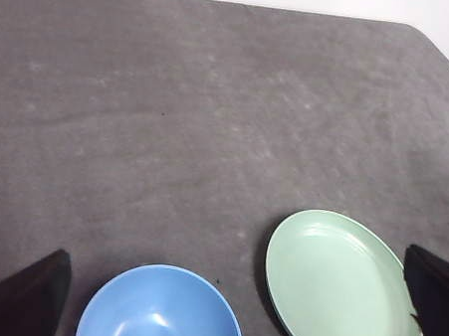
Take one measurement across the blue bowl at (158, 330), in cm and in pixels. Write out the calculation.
Physical size ≈ 13.4 cm
Edges: (78, 327), (239, 327)
Size in the image = 239 - 78 = 161 px
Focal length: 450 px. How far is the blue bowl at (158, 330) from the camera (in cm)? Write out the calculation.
Distance from the camera = focal length · physical size / size in the image = 450 · 13.4 / 161 = 37.5 cm
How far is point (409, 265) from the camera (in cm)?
11.8
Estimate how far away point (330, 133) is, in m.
0.734
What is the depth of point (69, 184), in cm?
48.2
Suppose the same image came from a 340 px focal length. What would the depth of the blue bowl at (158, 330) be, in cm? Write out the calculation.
Distance from the camera = focal length · physical size / size in the image = 340 · 13.4 / 161 = 28.3 cm
